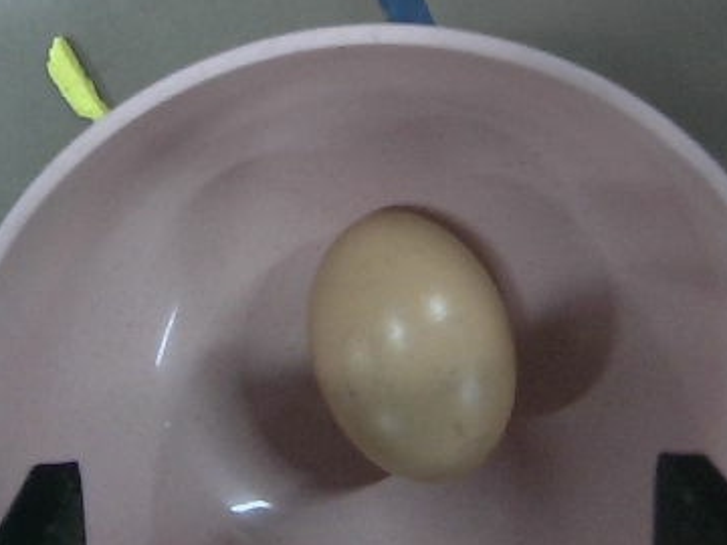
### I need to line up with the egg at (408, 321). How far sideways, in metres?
0.011 m right.

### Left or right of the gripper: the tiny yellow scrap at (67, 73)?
Should be left.

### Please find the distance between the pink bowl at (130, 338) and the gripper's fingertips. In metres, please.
About 0.068 m.

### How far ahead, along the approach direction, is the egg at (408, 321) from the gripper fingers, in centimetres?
About 2.9 cm, forward only.

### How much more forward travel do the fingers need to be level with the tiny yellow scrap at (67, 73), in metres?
0.059 m.

